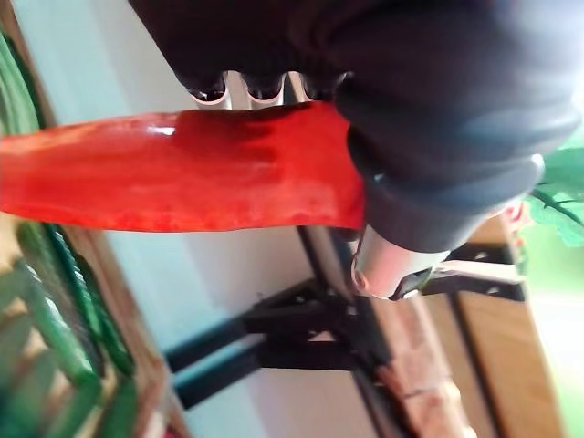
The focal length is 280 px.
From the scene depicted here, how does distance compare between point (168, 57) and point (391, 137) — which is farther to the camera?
point (168, 57)

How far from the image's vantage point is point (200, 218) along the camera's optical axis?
0.10 metres

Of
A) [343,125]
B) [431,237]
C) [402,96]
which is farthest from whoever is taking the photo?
[343,125]

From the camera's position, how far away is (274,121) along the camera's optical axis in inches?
3.95

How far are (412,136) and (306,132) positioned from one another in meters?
0.05

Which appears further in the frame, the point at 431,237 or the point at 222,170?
the point at 222,170

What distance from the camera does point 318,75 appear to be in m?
0.08

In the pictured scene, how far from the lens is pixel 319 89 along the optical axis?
0.10 metres

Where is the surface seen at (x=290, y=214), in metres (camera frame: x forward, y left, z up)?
(0.103, 0.004, 0.005)

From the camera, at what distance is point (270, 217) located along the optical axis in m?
0.11

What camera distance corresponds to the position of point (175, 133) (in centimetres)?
10.0

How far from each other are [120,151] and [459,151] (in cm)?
10.6

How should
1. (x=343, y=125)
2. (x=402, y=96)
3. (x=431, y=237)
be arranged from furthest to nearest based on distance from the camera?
(x=343, y=125)
(x=431, y=237)
(x=402, y=96)

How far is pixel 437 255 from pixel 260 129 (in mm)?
72

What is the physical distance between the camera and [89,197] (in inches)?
3.86

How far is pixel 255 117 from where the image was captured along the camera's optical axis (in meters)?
0.10

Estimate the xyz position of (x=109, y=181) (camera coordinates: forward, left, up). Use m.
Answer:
(0.097, 0.067, 0.016)

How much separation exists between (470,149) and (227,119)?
0.08 metres

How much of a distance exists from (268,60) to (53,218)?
9.8 centimetres

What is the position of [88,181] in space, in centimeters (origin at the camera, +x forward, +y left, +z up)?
(9.8, 7.5, 1.6)

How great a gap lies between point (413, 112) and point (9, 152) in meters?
0.14

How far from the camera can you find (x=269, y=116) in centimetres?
10.2
